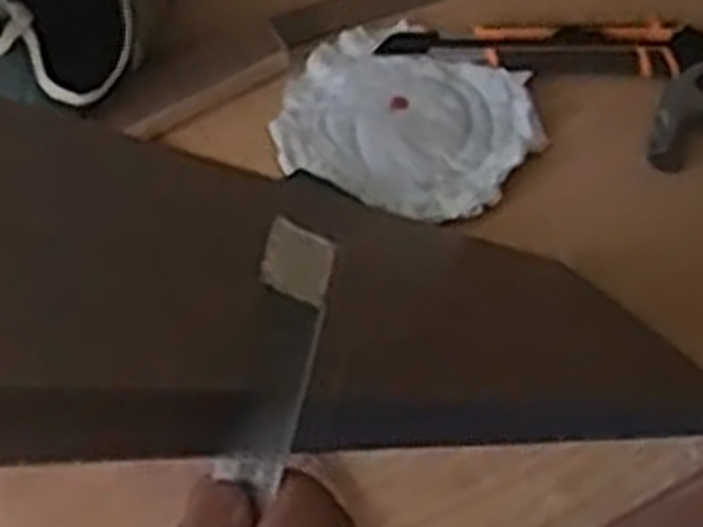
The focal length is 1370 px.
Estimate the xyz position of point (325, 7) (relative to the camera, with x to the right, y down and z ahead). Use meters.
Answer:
(-0.019, -0.186, 0.995)

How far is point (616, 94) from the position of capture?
0.918 metres

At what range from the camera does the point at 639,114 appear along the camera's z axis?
902 mm

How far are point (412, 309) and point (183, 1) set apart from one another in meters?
0.330

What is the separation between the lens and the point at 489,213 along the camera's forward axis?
2.878 ft

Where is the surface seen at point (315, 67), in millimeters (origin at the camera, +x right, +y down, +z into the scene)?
(-25, -136, 956)

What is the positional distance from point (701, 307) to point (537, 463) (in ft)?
0.491

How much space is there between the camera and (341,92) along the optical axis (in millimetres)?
941

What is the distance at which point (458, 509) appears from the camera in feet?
2.541

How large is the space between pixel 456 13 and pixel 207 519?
2.346 feet

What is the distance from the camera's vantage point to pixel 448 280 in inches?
32.67

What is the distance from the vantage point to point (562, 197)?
0.879 m

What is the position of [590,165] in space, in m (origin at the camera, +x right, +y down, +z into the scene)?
(0.157, -0.065, 0.889)

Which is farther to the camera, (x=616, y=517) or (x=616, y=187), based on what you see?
(x=616, y=187)

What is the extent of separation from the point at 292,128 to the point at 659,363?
296mm

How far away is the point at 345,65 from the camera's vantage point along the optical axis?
3.128ft

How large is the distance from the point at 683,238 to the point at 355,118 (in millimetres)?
236

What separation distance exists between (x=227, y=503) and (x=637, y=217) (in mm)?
597

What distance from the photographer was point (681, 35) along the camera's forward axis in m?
0.935
